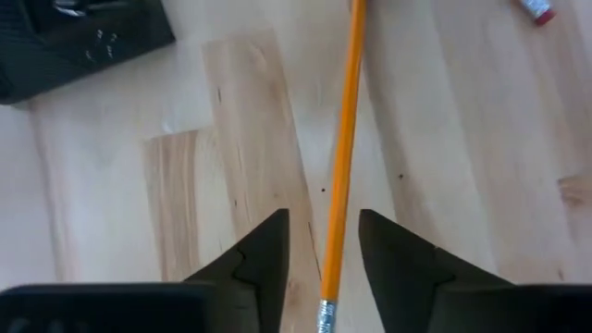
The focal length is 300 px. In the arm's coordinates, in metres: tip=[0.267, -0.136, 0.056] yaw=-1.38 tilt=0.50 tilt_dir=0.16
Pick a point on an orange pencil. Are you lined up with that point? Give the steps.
Orange pencil: pixel (339, 179)
Where the gripper would land: (316, 220)
Gap right in the image ≈ 0.012 m
Gap up in the image ≈ 0.021 m
Image right, in the arm's axes = (cos(yaw), sin(yaw)) = (cos(-1.38), sin(-1.38)) = (0.190, -0.982)
Image up, in the arm's axes = (-sin(yaw), cos(yaw)) = (0.982, 0.190)
Move = gap right · image right + gap up · image up = 0.012 · (0.190, -0.982) + 0.021 · (0.982, 0.190) = (0.023, -0.008) m
Target = tip + move = (0.267, -0.136) + (0.023, -0.008) = (0.290, -0.144) m
Length of the move = √(0.023² + (-0.008)²) = 0.024 m
Lined up (within 0.02 m)? 0.024 ≥ 0.02, so no
